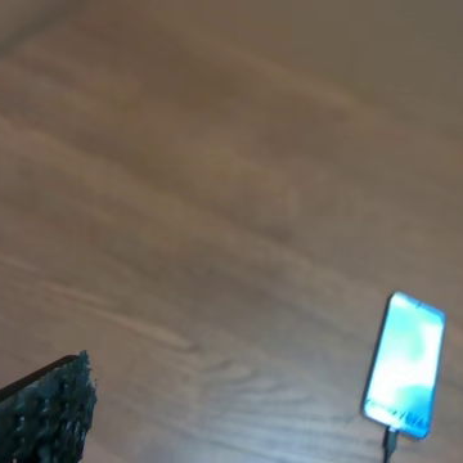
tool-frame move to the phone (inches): 4.6 to the right, 11.5 down, 10.3 forward
